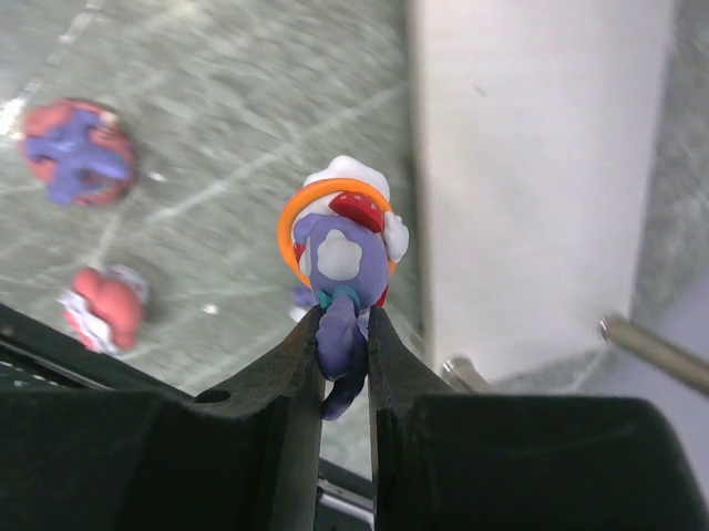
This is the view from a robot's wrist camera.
> Report the depth value at the spot at [595, 360]. In centimeters, please. Digits only.
50.4
> Could you estimate how far the spot at [443, 183] is from the camera (centimeters)? Digits only.
29.6
> Taking 41 centimeters as the threshold, is the spot at [144, 279] beyond it from the camera?
nope
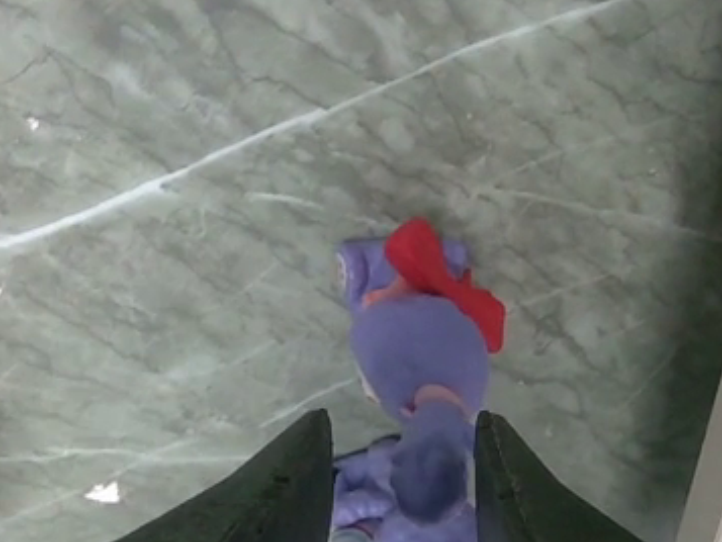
> Report the depth value at the spot at [445, 470]. In centimeters, please. Digits only.
14.5
> Could you estimate how far the spot at [644, 403] is from the camera (centimeters)? Digits only.
25.4
> Taking 11 centimeters as the threshold, is the spot at [11, 195] beyond it from the camera?
yep
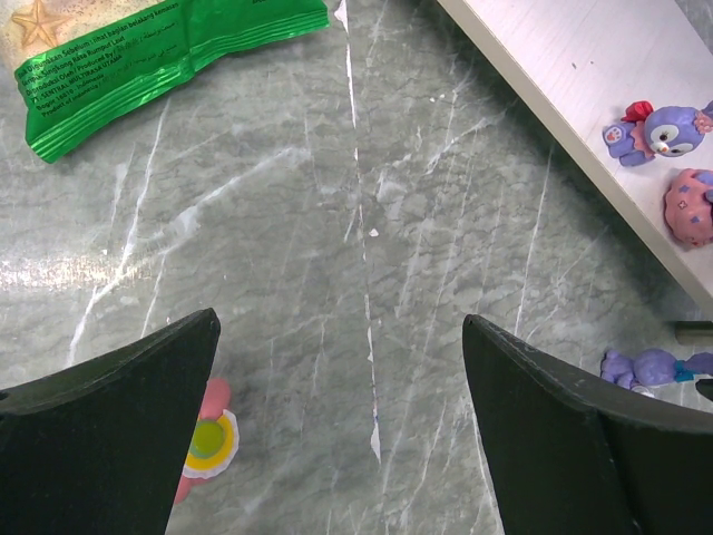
> Report the depth value at the spot at [38, 255]. In centimeters, please. Digits only.
22.5
> Could you estimate how far the spot at [26, 275] is from the camera (centimeters)? Digits only.
22.1
> Taking 43 centimeters as the threshold, is the spot at [59, 232] beyond it from the camera?
nope
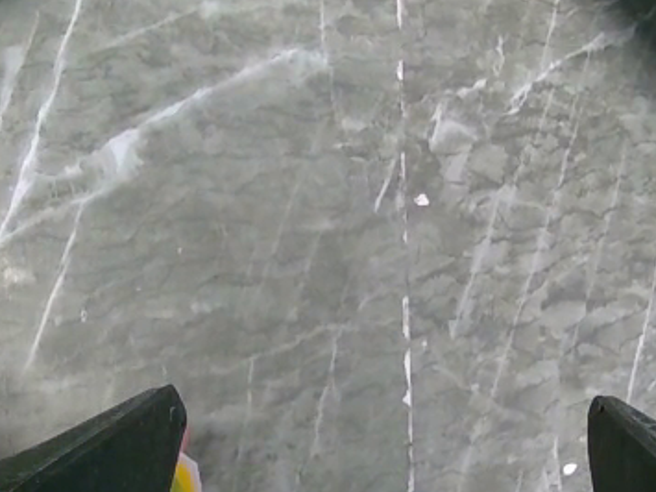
> Report the depth value at the spot at [207, 442]. In centimeters, please. Digits only.
26.3
> Could you estimate how far the spot at [533, 298] is from the camera (centimeters)? Digits only.
32.7
> Taking 67 centimeters as the threshold, is the spot at [594, 195] beyond it from the camera?
nope
